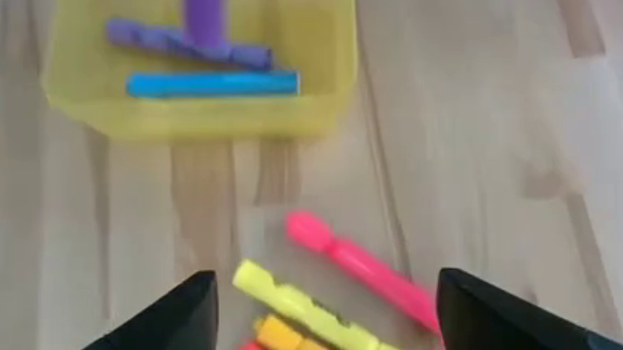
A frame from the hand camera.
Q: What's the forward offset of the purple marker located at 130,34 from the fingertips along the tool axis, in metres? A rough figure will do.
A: Something like 0.28 metres.
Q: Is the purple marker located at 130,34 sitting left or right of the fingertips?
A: Left, I think.
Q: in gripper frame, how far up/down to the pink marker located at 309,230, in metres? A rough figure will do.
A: You'd move 0.06 metres down.
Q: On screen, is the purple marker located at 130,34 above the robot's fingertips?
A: Yes.
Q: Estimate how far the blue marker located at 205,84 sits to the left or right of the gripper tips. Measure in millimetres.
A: Probably 67 millimetres left.
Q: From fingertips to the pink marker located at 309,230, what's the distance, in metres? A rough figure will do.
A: Approximately 0.20 metres.
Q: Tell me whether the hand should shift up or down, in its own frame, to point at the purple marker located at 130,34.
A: It's up in the gripper's frame.
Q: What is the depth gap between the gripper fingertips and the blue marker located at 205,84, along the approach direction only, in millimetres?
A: 249 millimetres along the approach axis.
